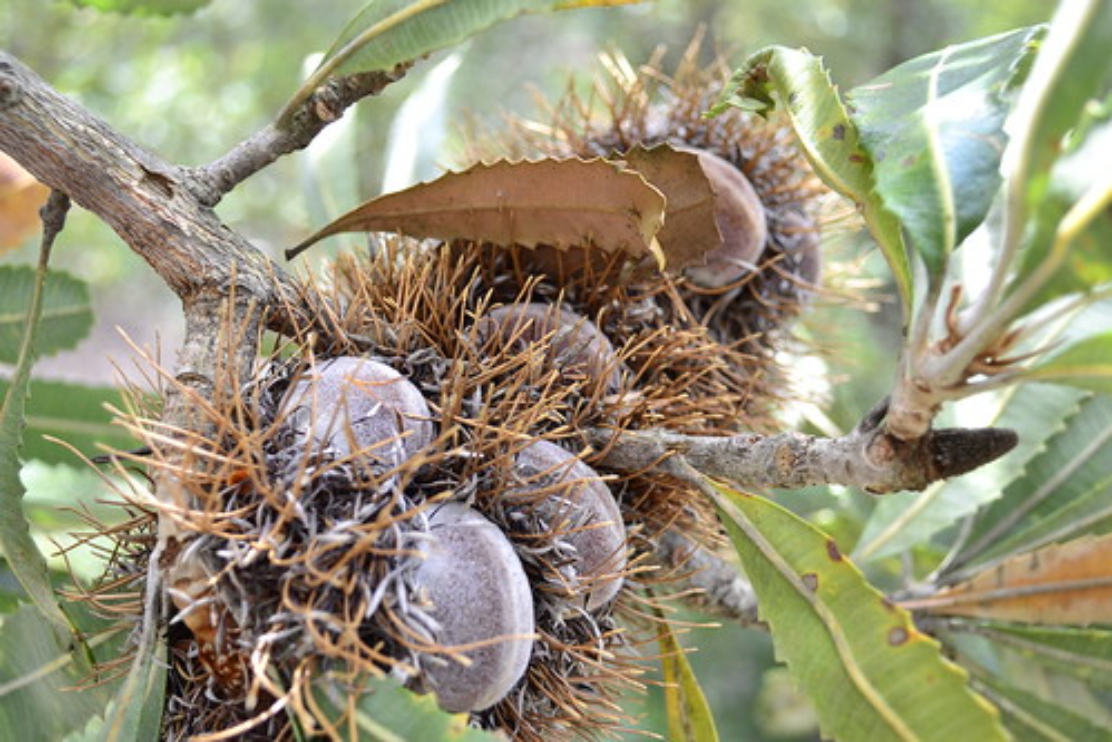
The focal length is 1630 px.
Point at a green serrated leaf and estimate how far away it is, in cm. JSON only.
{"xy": [821, 139], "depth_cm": 31.2}
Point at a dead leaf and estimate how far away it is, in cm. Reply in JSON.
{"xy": [522, 208], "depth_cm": 32.6}
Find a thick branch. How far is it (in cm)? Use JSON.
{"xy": [810, 455], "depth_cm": 30.0}
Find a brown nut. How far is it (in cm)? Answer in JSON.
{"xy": [473, 609], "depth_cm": 28.4}
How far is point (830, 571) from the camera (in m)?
0.300
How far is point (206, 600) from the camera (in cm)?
27.7
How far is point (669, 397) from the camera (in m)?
0.341
